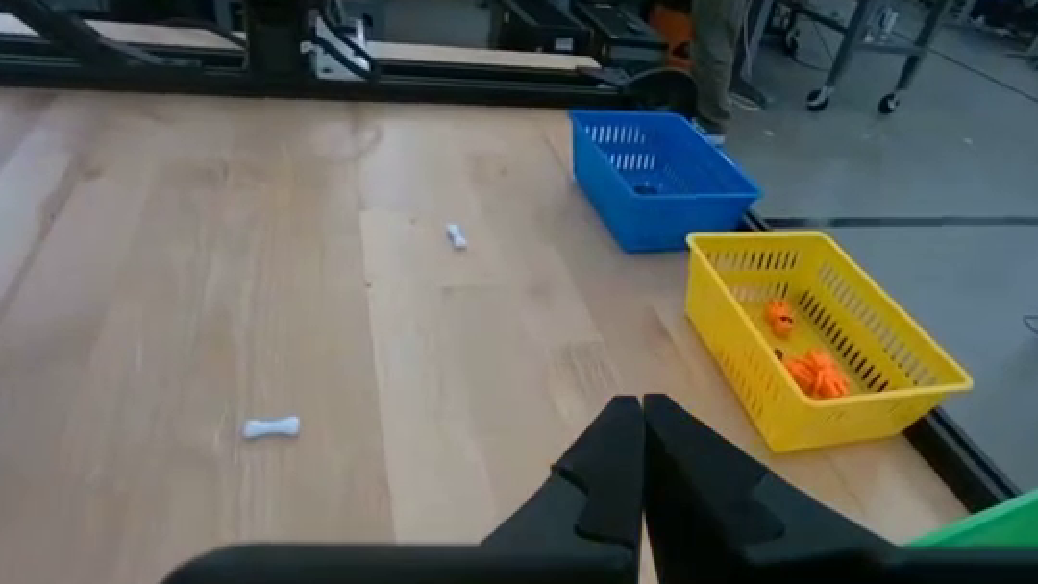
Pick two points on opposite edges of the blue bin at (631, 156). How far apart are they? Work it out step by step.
Physical size ≈ 13.6 cm
Edges: (579, 183), (742, 174)
Size in the image = sqrt((742 - 579)^2 + (183 - 174)^2) = 163 px
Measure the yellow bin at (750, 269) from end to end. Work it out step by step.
Physical size ≈ 15.3 cm
Edges: (759, 233), (884, 437)
Size in the image = sqrt((884 - 759)^2 + (437 - 233)^2) = 239 px
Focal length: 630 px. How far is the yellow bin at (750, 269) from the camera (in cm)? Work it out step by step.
Distance from the camera = focal length * physical size / size in the image = 630 * 15.3 / 239 = 40.3 cm
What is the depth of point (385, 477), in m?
0.297
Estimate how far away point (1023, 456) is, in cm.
164.5
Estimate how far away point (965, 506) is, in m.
0.343
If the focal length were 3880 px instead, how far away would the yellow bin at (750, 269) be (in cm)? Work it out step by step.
Distance from the camera = focal length * physical size / size in the image = 3880 * 15.3 / 239 = 248.4 cm
